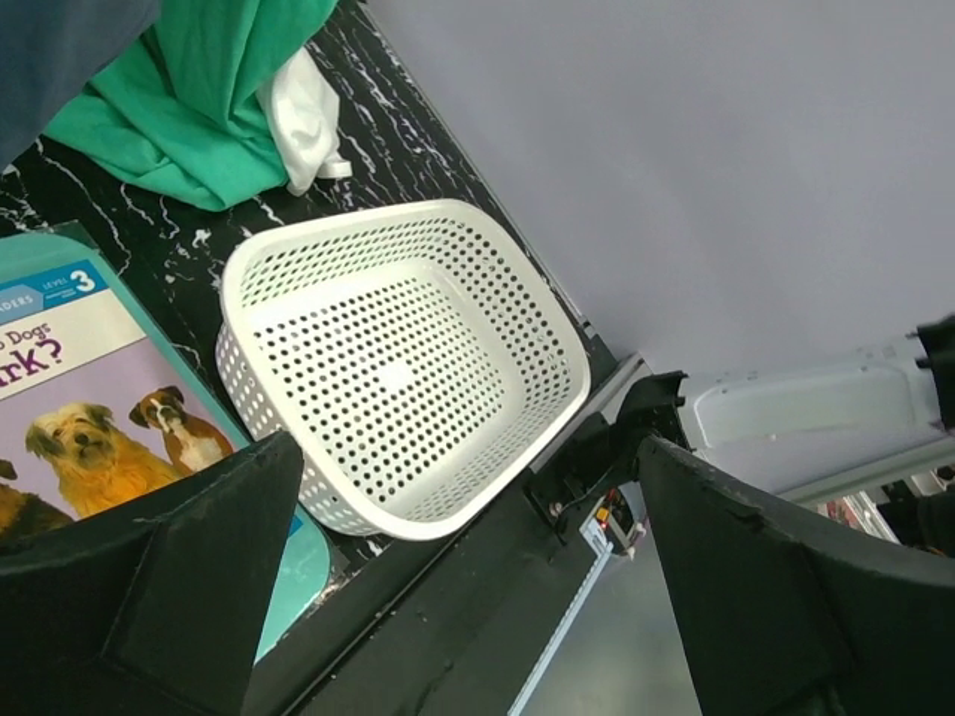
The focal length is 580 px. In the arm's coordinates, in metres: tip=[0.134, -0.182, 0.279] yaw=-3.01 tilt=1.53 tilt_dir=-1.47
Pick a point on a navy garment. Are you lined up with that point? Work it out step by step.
Navy garment: at (57, 44)
Going straight down, the gripper lands at: (151, 627)
Gap right in the picture ≈ -0.159 m
Gap up in the picture ≈ 0.228 m
Picture right, in the arm's axes = (cos(yaw), sin(yaw)) = (cos(-3.01), sin(-3.01)) = (-0.991, -0.131)
Picture up, in the arm's axes = (-sin(yaw), cos(yaw)) = (0.131, -0.991)
Move = gap right × picture right + gap up × picture up = -0.159 × (-0.991, -0.131) + 0.228 × (0.131, -0.991) = (0.187, -0.205) m
Goal = tip + move = (0.134, -0.182) + (0.187, -0.205) = (0.321, -0.387) m
Distance to move = √(0.187² + (-0.205)²) = 0.277 m
Lined up (within 0.02 m)? 0.277 ≥ 0.02, so no
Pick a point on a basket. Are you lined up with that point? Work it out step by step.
Basket: at (396, 334)
Going straight down, the gripper lands at: (151, 627)
Gap right in the picture ≈ 0.132 m
Gap up in the picture ≈ 0.284 m
Picture right, in the arm's axes = (cos(yaw), sin(yaw)) = (cos(-3.01), sin(-3.01)) = (-0.991, -0.131)
Picture up, in the arm's axes = (-sin(yaw), cos(yaw)) = (0.131, -0.991)
Move = gap right × picture right + gap up × picture up = 0.132 × (-0.991, -0.131) + 0.284 × (0.131, -0.991) = (-0.094, -0.299) m
Goal = tip + move = (0.134, -0.182) + (-0.094, -0.299) = (0.040, -0.481) m
Distance to move = √((-0.094)² + (-0.299)²) = 0.313 m
Lined up (within 0.02 m)? 0.313 ≥ 0.02, so no
